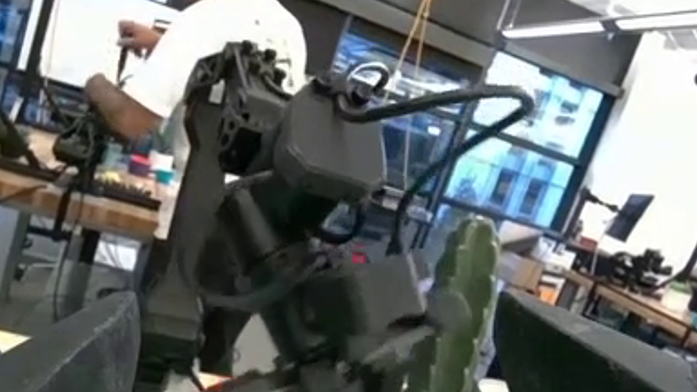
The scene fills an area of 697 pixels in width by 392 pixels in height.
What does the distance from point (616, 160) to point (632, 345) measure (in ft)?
17.254

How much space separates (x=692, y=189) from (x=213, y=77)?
4.878m

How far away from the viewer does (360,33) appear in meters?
4.121

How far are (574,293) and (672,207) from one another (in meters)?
1.288

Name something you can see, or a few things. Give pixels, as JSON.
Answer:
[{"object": "person", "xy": [216, 48]}]

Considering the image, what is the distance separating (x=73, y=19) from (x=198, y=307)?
10.978 ft

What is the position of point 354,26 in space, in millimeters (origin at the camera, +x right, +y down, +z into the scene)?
(28, -1147, 4109)

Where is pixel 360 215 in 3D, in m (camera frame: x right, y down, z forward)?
(0.006, 0.011, 0.339)

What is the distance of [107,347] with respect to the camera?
84 mm

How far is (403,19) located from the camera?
420.3 centimetres

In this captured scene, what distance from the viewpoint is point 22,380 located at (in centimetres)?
6.6

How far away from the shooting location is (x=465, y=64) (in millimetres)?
4437

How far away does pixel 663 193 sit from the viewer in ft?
15.550

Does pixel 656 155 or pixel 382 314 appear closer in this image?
pixel 382 314

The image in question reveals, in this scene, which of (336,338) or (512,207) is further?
(512,207)

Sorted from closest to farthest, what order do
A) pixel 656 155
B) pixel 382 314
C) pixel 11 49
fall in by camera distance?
pixel 382 314
pixel 11 49
pixel 656 155

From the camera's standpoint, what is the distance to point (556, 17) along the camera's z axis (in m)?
4.604

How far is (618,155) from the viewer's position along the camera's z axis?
492.5 centimetres
